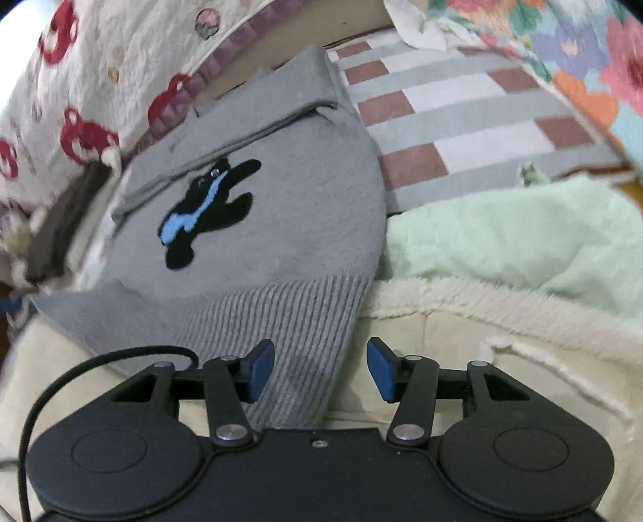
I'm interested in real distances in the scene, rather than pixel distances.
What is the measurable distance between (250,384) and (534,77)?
45.6 centimetres

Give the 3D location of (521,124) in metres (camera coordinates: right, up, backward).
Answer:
(0.215, 0.164, -0.236)

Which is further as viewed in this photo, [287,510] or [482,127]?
[482,127]

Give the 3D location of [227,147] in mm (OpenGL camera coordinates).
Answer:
(-146, 202, -419)

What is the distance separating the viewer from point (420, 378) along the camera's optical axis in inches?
3.15

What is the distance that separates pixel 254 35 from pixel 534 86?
1.785ft

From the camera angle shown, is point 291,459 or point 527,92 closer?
point 291,459

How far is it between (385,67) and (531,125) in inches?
10.43

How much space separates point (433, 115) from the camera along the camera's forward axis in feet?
0.968

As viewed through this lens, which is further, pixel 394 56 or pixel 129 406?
pixel 394 56

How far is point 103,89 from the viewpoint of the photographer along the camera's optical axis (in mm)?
508

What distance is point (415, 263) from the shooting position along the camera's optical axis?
0.614ft

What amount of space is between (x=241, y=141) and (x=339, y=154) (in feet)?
0.617

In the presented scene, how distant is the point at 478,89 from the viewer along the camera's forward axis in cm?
28.2

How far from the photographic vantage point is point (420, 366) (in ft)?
0.286

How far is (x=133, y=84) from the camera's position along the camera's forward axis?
0.522 meters

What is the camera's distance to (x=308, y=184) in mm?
315

